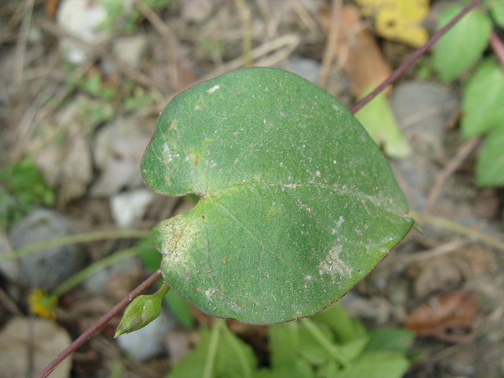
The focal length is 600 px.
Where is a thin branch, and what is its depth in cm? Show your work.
Location: (449, 171)
Edges: (424, 212), (474, 138)
Apparent span = √((474 - 424)² + (212 - 138)²) = 89 px
Physical span ≈ 3.4 cm
Depth = focal length · physical span / apparent span = 600 · 3.4 / 89 = 22.9 cm
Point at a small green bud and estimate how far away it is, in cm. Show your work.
Location: (141, 311)
Edges: (114, 336), (168, 286)
Apparent span = √((168 - 114)² + (336 - 286)²) = 74 px
Physical span ≈ 1.6 cm
Depth = focal length · physical span / apparent span = 600 · 1.6 / 74 = 13.0 cm
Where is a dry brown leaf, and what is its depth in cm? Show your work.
Location: (446, 317)
Edges: (404, 324), (475, 313)
Apparent span = √((475 - 404)² + (324 - 313)²) = 72 px
Physical span ≈ 2.5 cm
Depth = focal length · physical span / apparent span = 600 · 2.5 / 72 = 20.8 cm
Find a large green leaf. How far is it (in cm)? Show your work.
Location: (269, 197)
Edges: (182, 94), (347, 290)
Apparent span = √((347 - 182)² + (290 - 94)²) = 256 px
Physical span ≈ 5.8 cm
Depth = focal length · physical span / apparent span = 600 · 5.8 / 256 = 13.6 cm
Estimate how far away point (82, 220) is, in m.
0.244
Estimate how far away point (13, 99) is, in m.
0.269
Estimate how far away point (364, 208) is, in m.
0.134
